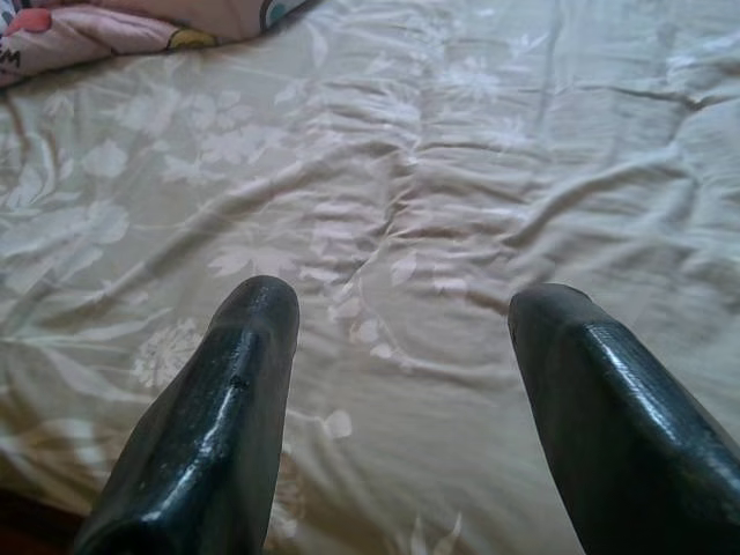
Quick one: depth of point [686, 121]? A rough figure will do. Write numbers in words.
Answer: Five hundred five millimetres.
Depth difference? point [306, 24] vs. point [661, 323]. A rough figure will do. Write numbers in words.
Answer: Two hundred seventy-eight millimetres.
If you measured from the camera, would point [216, 202] or point [422, 495] be closer?
Answer: Point [422, 495].
